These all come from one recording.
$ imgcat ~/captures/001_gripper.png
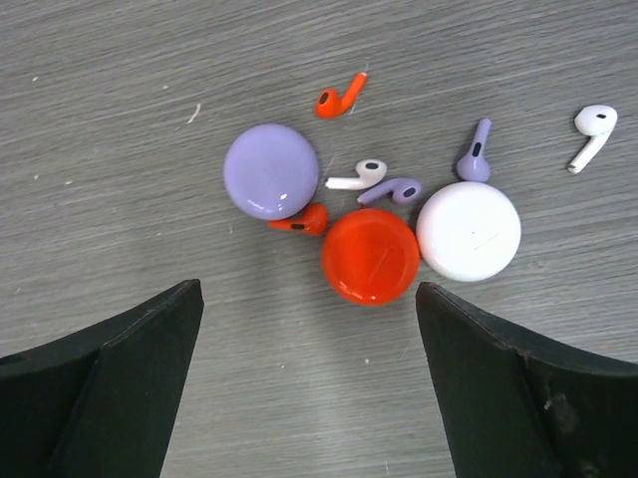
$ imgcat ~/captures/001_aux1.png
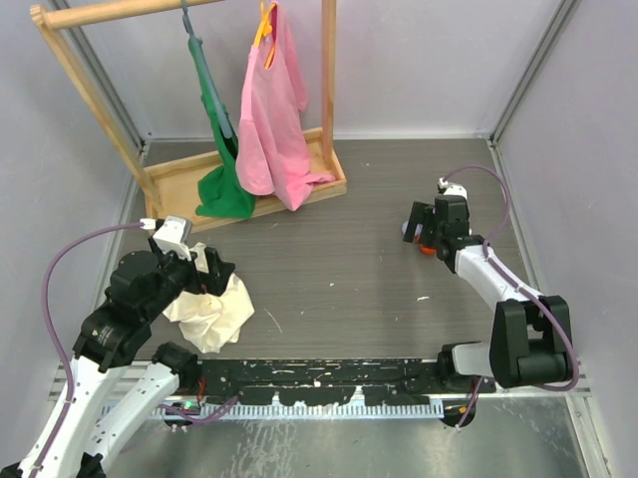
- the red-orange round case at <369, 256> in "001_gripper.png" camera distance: 19.2 cm
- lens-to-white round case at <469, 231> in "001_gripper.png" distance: 18.7 cm
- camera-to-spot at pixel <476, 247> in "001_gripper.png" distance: 18.7 cm
